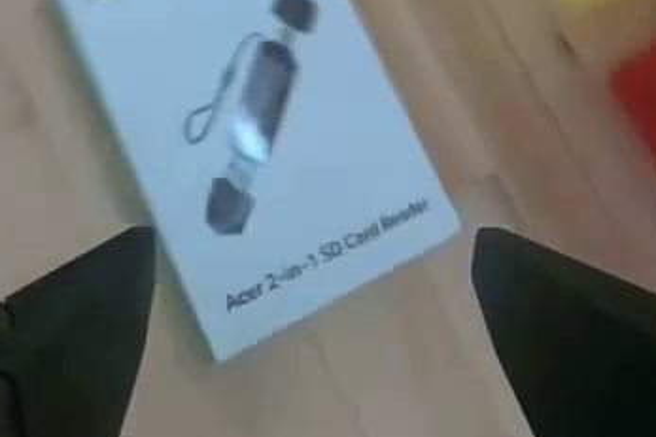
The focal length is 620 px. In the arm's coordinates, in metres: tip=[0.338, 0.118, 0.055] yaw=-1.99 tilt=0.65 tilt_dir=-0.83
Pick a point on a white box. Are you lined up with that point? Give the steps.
White box: pixel (292, 190)
Going straight down, the gripper lands at: (238, 258)
Gap right in the picture ≈ 0.016 m
Gap up in the picture ≈ 0.019 m
Picture right, in the arm's axes = (cos(yaw), sin(yaw)) = (cos(-1.99), sin(-1.99)) = (-0.407, -0.913)
Picture up, in the arm's axes = (-sin(yaw), cos(yaw)) = (0.913, -0.407)
Move = gap right × picture right + gap up × picture up = 0.016 × (-0.407, -0.913) + 0.019 × (0.913, -0.407) = (0.011, -0.022) m
Goal = tip + move = (0.338, 0.118) + (0.011, -0.022) = (0.349, 0.096) m
Distance to move = √(0.011² + (-0.022)²) = 0.025 m
Lined up (within 0.02 m)? 0.025 ≥ 0.02, so no
